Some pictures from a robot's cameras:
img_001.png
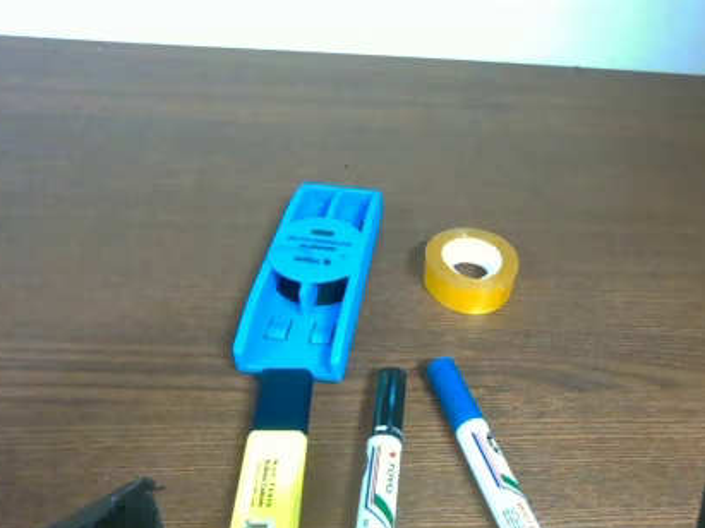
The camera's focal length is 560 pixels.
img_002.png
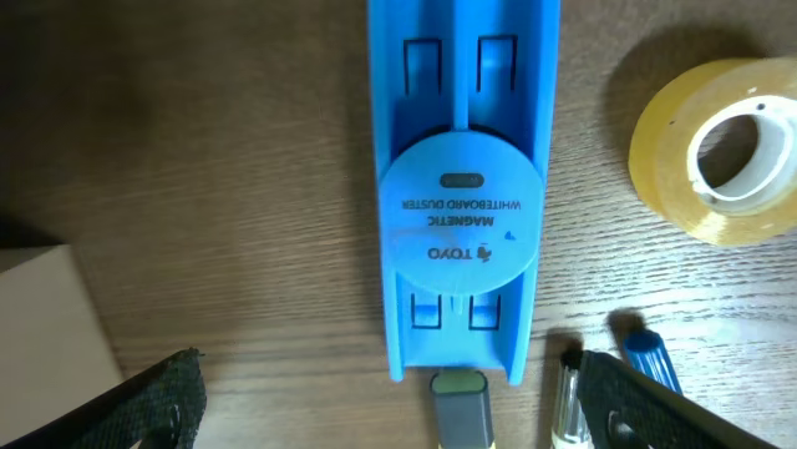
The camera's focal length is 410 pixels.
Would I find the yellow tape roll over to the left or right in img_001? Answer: Right
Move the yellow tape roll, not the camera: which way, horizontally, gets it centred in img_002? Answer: Left
